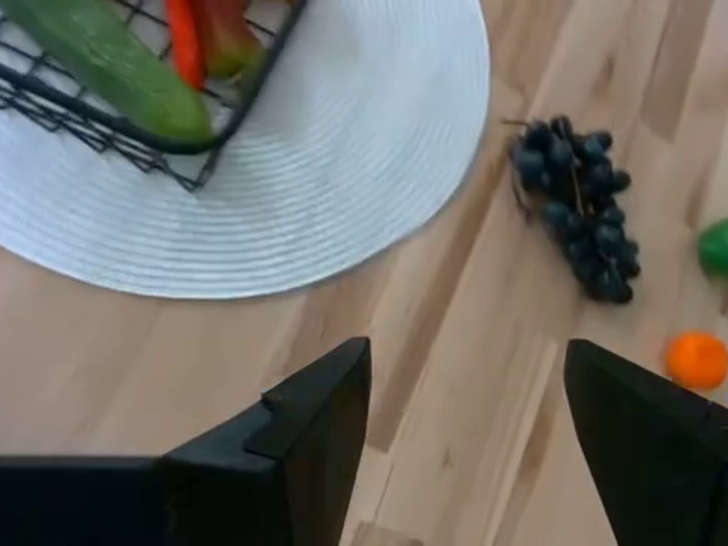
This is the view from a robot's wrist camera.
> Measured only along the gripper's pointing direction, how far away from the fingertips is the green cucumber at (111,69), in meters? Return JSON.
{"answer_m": 0.186}
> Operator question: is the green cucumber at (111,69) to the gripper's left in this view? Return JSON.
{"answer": true}
